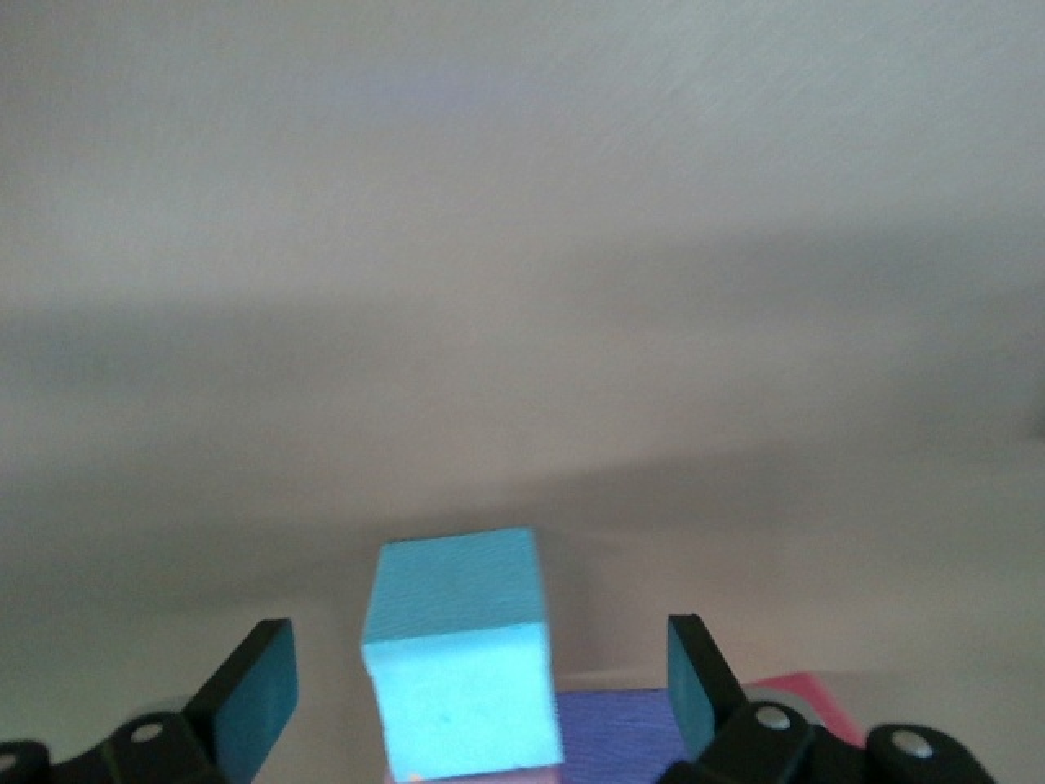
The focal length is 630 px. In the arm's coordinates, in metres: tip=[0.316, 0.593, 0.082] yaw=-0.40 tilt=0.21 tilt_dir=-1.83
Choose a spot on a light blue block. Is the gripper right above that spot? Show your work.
Light blue block: pixel (454, 637)
Spot straight below the gripper: (488, 478)
Gap right in the image ≈ -0.011 m
Gap up in the image ≈ -0.026 m
Image right, in the arm's axes = (cos(yaw), sin(yaw)) = (cos(-0.40), sin(-0.40)) = (0.921, -0.389)
Image up, in the arm's axes = (-sin(yaw), cos(yaw)) = (0.389, 0.921)
Move = gap right * image right + gap up * image up = -0.011 * (0.921, -0.389) + (-0.026) * (0.389, 0.921) = (-0.020, -0.020) m
New position = tip + move = (0.316, 0.593) + (-0.020, -0.020) = (0.296, 0.573) m
Distance to move = sqrt((-0.020)^2 + (-0.020)^2) = 0.028 m
Lined up (within 0.02 m)? 0.028 >= 0.02, so no
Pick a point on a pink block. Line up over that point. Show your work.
Pink block: pixel (804, 685)
Spot straight below the gripper: (488, 478)
Gap right in the image ≈ 0.137 m
Gap up in the image ≈ -0.105 m
Image right, in the arm's axes = (cos(yaw), sin(yaw)) = (cos(-0.40), sin(-0.40)) = (0.921, -0.389)
Image up, in the arm's axes = (-sin(yaw), cos(yaw)) = (0.389, 0.921)
Move = gap right * image right + gap up * image up = 0.137 * (0.921, -0.389) + (-0.105) * (0.389, 0.921) = (0.085, -0.150) m
New position = tip + move = (0.316, 0.593) + (0.085, -0.150) = (0.401, 0.443) m
Distance to move = sqrt(0.085^2 + (-0.150)^2) = 0.172 m
Lined up before the move (within 0.02 m)? 0.172 >= 0.02, so no
